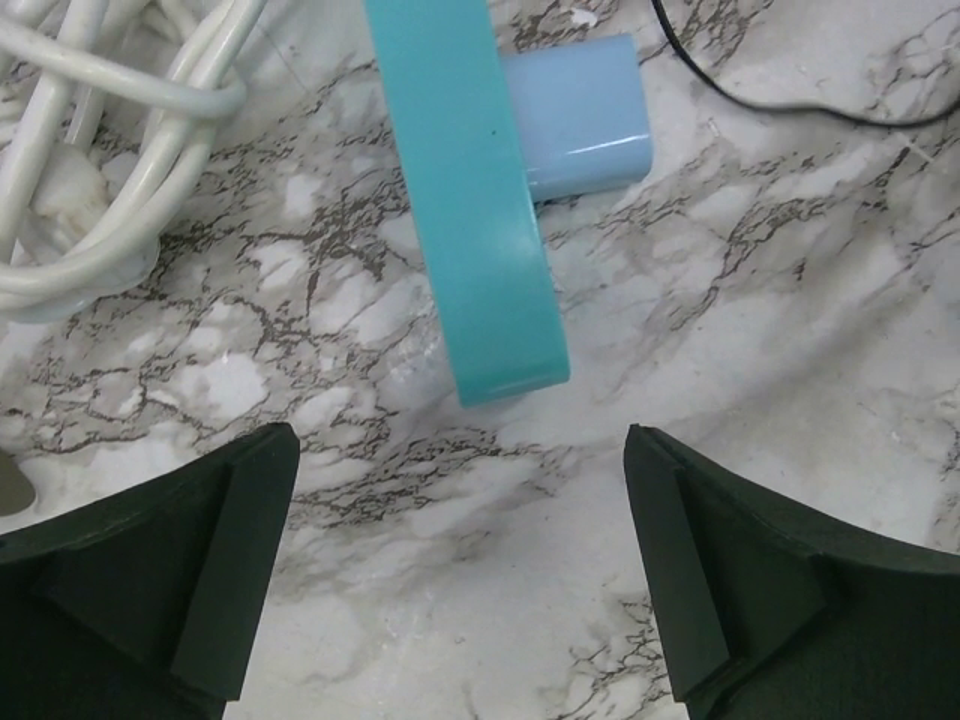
The forward offset of the teal bar at column 447, row 96 from the gripper's fingertips along the gripper's axis is 66 millimetres.
